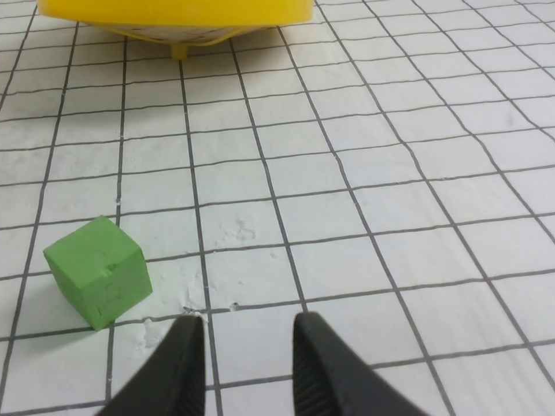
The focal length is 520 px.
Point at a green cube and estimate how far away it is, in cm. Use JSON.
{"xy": [95, 259], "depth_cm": 24.3}
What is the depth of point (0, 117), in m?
0.404
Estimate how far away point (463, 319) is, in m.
0.251
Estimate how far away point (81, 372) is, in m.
0.241
